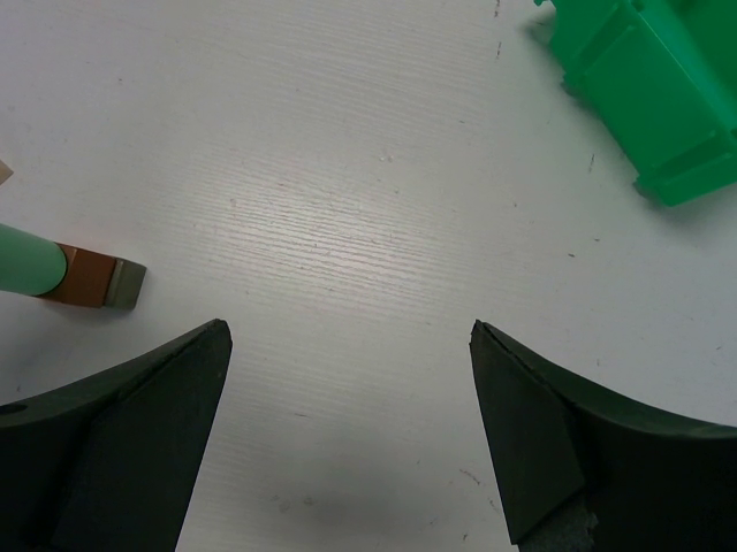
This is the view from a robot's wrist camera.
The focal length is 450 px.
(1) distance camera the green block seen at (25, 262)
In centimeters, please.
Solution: 20.0 cm or so.
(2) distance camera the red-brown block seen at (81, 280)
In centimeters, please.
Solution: 23.6 cm or so.
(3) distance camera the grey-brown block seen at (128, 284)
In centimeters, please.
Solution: 26.8 cm or so.
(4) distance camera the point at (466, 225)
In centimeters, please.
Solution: 30.3 cm or so.
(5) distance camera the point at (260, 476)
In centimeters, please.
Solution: 27.5 cm or so.
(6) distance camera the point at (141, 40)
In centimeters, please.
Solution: 30.3 cm or so.
